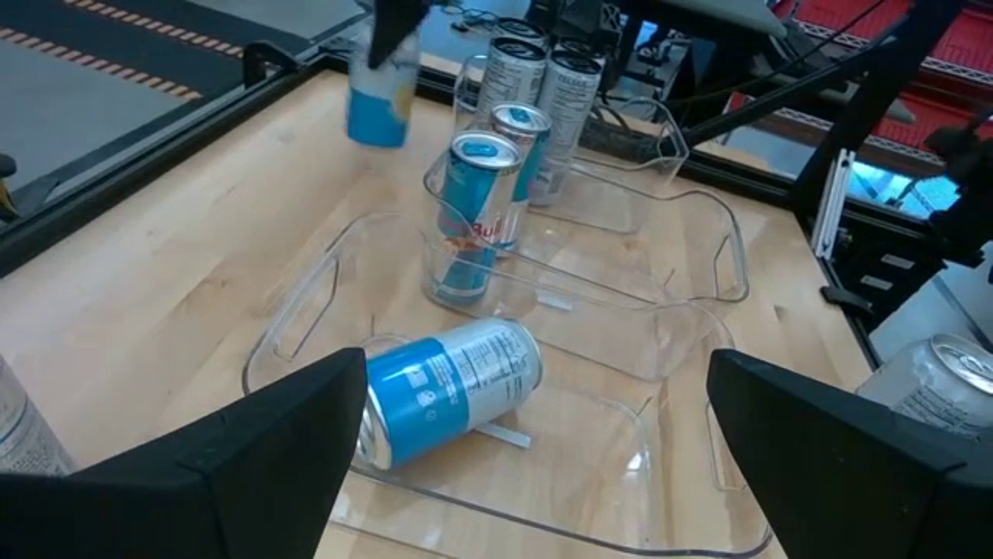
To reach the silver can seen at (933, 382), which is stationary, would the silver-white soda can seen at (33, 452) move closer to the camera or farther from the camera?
farther
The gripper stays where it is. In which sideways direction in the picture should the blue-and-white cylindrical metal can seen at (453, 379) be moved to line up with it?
right
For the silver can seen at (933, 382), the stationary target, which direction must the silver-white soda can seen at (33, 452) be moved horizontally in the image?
right
